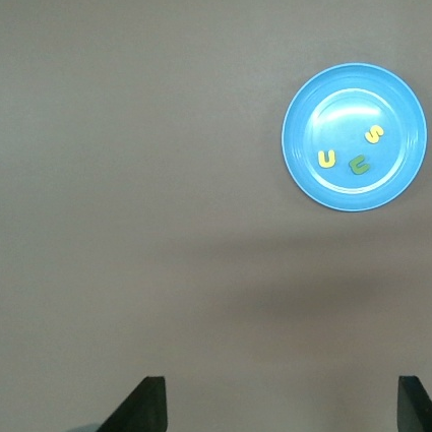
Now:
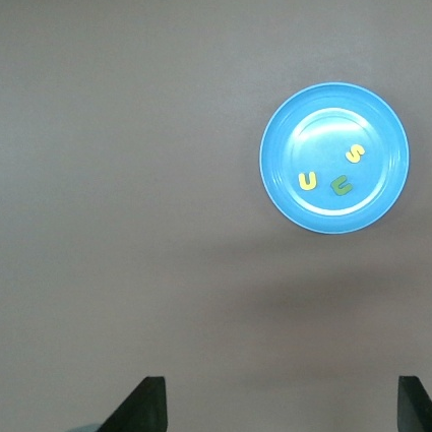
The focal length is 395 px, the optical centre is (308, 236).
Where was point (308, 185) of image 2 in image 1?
[327, 163]
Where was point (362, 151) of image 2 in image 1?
[381, 132]
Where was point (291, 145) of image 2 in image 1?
[312, 124]
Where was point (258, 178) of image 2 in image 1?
[279, 154]
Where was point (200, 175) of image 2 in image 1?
[222, 148]
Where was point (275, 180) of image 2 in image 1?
[296, 156]
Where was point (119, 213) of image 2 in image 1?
[140, 182]
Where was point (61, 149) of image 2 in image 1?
[87, 116]
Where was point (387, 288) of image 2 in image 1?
[398, 267]
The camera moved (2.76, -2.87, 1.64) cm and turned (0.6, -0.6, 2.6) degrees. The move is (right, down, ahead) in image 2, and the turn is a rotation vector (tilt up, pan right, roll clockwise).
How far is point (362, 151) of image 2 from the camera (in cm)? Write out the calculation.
In image 1: (381, 132)
Lens distortion: small
Corrected for the turn = (381, 132) rotated by (-0.6, 0.6, -2.6) degrees = (380, 133)
Disparity in x = 380 - 362 = 18 px
Pixels from centre = 380 - 308 = 72 px
Depth = (focal length * move right - pixels from centre * move ahead) / disparity = (395 * 2.76 - 72 * 1.64) / 18 = (1090.2 - 118.08) / 18 = 972.12 / 18 = 54.0 cm
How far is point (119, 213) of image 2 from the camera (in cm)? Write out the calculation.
In image 1: (140, 182)
Lens distortion: small
Corrected for the turn = (140, 182) rotated by (-0.6, 0.6, -2.6) degrees = (143, 194)
Disparity in x = 143 - 119 = 24 px
Pixels from centre = 143 - 308 = -165 px
Depth = (focal length * move right - pixels from centre * move ahead) / disparity = (395 * 2.76 - (-165) * 1.64) / 24 = (1090.2 - (-270.6)) / 24 = 1360.8 / 24 = 56.7 cm
